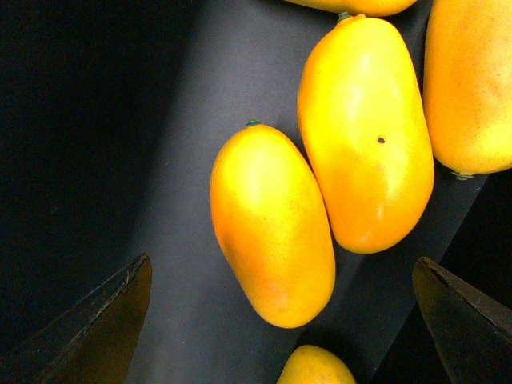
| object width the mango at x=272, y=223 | 0.056 m |
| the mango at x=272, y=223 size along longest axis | 0.106 m |
